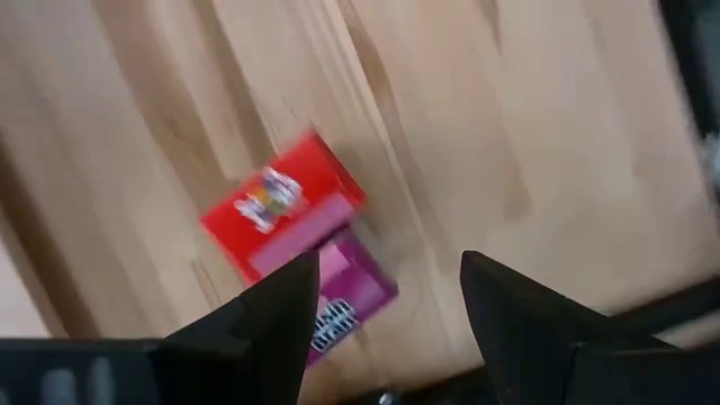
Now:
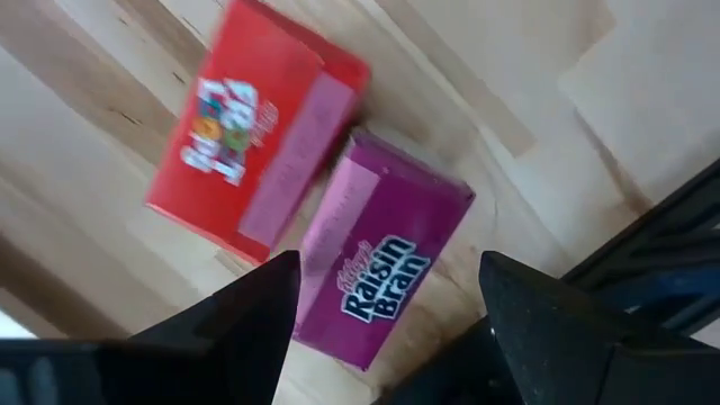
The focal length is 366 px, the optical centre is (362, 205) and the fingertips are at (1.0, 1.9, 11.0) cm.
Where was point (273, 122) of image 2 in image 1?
[302, 208]
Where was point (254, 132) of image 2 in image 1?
[289, 209]
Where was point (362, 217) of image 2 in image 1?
[329, 283]
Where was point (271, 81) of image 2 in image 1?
[310, 185]
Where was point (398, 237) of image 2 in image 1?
[344, 301]
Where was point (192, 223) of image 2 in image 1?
[224, 246]
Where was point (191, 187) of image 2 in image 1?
[235, 223]
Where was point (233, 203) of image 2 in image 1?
[256, 243]
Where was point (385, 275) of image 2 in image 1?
[328, 321]
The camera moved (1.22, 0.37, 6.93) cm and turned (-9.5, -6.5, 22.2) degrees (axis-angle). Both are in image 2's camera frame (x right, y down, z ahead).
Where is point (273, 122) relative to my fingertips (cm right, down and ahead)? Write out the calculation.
Match in image 1: (302, 208)
Lens distortion: small
Without the rotation = (302, 208) rotated by (9.5, 6.5, -22.2) degrees = (337, 163)
Disparity in x = 337 - 273 = 64 px
Pixels from centre = 337 - 362 = -25 px
Depth = (focal length * move right - pixels from centre * move ahead) / disparity = (366 * 1.22 - (-25) * 6.93) / 64 = (446.52 - (-173.25)) / 64 = 619.77 / 64 = 9.7 cm
Right of the camera = (x - centre x) * depth / focal length = (273 - 362) * 9.7 / 366 = -2.4 cm
Down from the camera = (y - centre y) * depth / focal length = (122 - 205) * 9.7 / 366 = -2.2 cm
Offset = (right, down, depth) - fingertips = (-2.4, -2.2, 9.7) - (1.0, 1.9, 11.0) = (-3.4, -4.1, -1.3) cm
Is that point where the fingertips would close? no
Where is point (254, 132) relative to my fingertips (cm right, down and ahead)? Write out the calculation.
Match in image 1: (289, 209)
Lens distortion: small
Without the rotation = (289, 209) rotated by (9.5, 6.5, -22.2) degrees = (325, 169)
Disparity in x = 325 - 254 = 71 px
Pixels from centre = 325 - 362 = -37 px
Depth = (focal length * move right - pixels from centre * move ahead) / disparity = (366 * 1.22 - (-37) * 6.93) / 71 = (446.52 - (-256.41)) / 71 = 702.93 / 71 = 9.9 cm
Right of the camera = (x - centre x) * depth / focal length = (254 - 362) * 9.9 / 366 = -2.9 cm
Down from the camera = (y - centre y) * depth / focal length = (132 - 205) * 9.9 / 366 = -2.0 cm
Offset = (right, down, depth) - fingertips = (-2.9, -2.0, 9.9) - (1.0, 1.9, 11.0) = (-3.9, -3.9, -1.1) cm
Is that point where the fingertips would close? no
